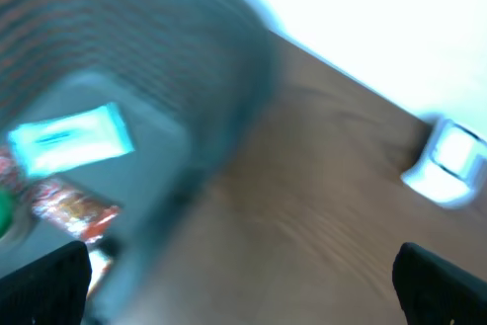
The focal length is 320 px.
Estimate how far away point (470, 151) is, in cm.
54.1
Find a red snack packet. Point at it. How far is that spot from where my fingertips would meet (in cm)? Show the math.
Where the fingertips would meet: pixel (236, 261), depth ≈ 9.5 cm
Red snack packet: pixel (64, 206), depth ≈ 40.5 cm
Forward = object depth - fingertip depth = 40.5 - 9.5 = 31.0 cm
Right of the fingertips ≈ -22.1 cm
Down from the fingertips ≈ 4.2 cm
Straight-line distance = sqrt(forward^2 + right^2 + down^2) = sqrt(31.0^2 + (-22.1)^2 + 4.2^2) = 38.3 cm
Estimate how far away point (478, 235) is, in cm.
58.2
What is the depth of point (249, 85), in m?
0.580
